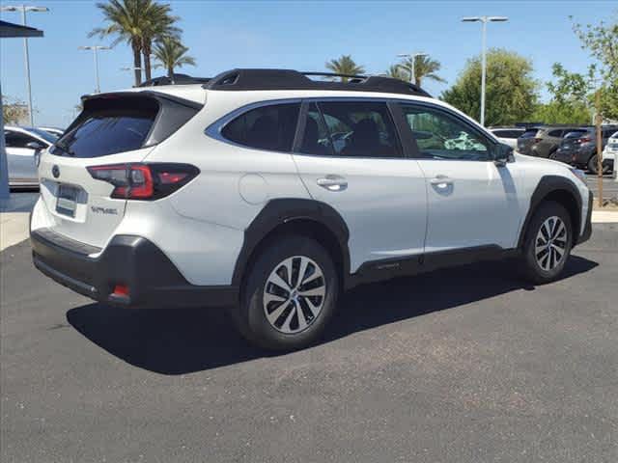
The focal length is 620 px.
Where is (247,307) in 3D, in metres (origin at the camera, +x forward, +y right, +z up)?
(3.83, -0.38, -0.47)

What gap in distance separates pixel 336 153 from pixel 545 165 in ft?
7.69

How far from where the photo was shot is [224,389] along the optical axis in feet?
11.8

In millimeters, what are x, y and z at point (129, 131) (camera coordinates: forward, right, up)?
(3701, -1063, 593)

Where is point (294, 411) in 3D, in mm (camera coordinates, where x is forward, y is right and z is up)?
(3314, -80, -957)

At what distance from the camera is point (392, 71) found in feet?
169

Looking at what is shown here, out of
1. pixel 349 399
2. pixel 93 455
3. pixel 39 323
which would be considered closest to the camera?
pixel 93 455

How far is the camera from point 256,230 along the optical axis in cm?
371

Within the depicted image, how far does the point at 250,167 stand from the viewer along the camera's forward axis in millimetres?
3701

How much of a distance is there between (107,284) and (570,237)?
167 inches

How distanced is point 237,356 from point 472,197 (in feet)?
7.17

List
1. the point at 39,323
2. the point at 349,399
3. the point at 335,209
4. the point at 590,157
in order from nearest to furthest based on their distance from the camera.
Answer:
the point at 349,399 → the point at 335,209 → the point at 39,323 → the point at 590,157

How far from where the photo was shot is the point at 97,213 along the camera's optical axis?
362 cm

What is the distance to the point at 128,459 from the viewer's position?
2865mm

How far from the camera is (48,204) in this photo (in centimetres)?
423

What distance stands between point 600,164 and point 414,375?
8747 millimetres

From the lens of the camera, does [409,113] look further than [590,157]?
No

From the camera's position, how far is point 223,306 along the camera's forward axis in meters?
3.72

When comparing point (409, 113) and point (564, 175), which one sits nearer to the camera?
point (409, 113)

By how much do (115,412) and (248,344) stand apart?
113cm

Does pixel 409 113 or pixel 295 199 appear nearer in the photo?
pixel 295 199

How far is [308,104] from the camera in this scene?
413cm

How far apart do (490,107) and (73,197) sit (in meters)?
54.5
